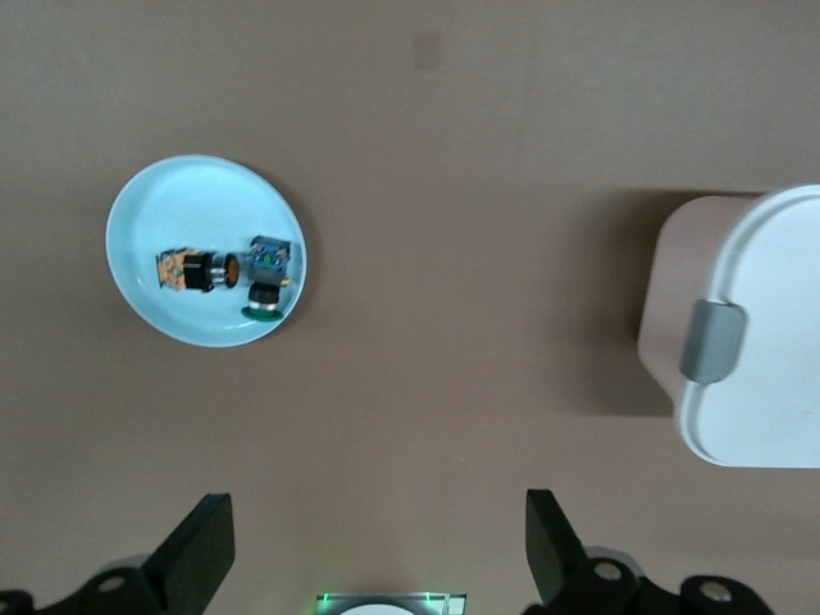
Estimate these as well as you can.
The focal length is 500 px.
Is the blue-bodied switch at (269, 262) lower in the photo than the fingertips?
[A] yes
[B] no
B
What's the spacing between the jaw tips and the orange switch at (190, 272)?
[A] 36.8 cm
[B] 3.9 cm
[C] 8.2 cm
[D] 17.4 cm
A
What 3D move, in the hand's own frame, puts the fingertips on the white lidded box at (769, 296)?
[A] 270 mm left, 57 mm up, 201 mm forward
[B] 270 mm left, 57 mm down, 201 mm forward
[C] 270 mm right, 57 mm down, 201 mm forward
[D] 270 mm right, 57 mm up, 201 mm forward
D
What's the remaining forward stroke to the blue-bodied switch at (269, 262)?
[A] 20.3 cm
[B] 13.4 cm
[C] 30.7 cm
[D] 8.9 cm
C
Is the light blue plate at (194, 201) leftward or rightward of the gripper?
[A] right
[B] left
B
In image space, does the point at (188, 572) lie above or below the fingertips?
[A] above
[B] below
B
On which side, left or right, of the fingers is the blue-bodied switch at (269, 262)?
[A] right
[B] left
B
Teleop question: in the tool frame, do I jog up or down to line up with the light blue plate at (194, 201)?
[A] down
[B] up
B
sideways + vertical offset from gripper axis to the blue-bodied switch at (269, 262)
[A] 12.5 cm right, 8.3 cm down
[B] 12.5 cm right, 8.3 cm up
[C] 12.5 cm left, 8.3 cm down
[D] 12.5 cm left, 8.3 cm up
D
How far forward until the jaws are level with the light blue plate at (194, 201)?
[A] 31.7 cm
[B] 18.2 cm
A
